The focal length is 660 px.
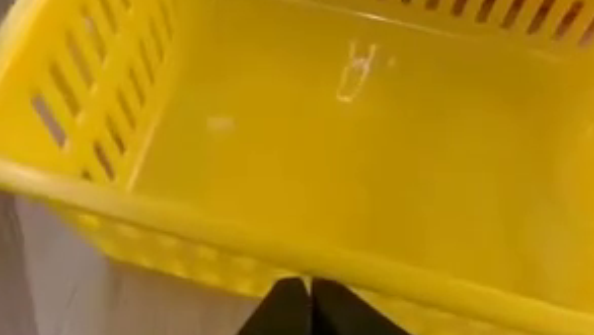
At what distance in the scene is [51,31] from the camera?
0.202 meters

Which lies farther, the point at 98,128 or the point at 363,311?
the point at 98,128

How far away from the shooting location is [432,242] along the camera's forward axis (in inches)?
12.25

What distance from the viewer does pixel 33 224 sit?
30.3 cm

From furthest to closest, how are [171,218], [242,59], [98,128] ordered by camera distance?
[242,59]
[98,128]
[171,218]

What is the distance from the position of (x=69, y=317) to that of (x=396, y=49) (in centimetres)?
21.3

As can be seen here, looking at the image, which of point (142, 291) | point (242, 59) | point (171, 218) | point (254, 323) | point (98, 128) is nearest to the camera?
point (254, 323)

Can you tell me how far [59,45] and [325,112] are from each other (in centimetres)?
15.7

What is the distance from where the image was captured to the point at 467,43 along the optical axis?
0.363 metres

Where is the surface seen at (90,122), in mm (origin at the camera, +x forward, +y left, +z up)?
(246, 78, 17)

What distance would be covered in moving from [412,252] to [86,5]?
0.178m

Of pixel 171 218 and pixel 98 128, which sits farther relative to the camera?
pixel 98 128

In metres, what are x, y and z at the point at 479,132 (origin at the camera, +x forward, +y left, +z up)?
(0.340, -0.092, 0.017)

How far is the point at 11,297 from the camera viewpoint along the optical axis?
0.936 feet

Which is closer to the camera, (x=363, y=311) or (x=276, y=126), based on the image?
(x=363, y=311)

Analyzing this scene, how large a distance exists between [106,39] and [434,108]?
17.5 centimetres

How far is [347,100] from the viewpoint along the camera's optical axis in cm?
34.0

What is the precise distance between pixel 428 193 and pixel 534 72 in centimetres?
9.5

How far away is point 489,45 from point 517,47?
15 mm

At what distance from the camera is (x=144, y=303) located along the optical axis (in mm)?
292

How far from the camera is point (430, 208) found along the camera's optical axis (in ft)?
1.048

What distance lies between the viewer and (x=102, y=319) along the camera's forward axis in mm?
286

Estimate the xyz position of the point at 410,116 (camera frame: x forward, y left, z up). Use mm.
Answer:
(340, -57, 25)
